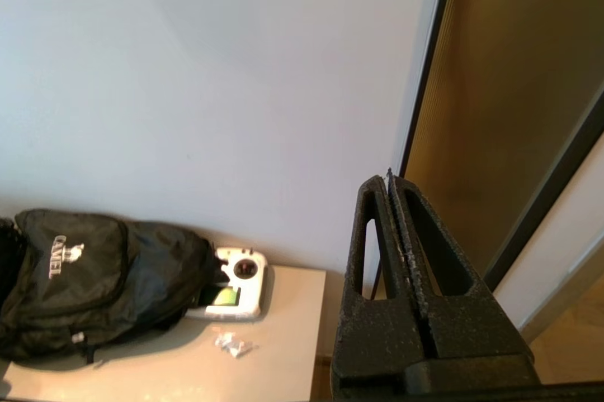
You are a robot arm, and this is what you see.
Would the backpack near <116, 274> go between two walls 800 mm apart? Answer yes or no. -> Yes.
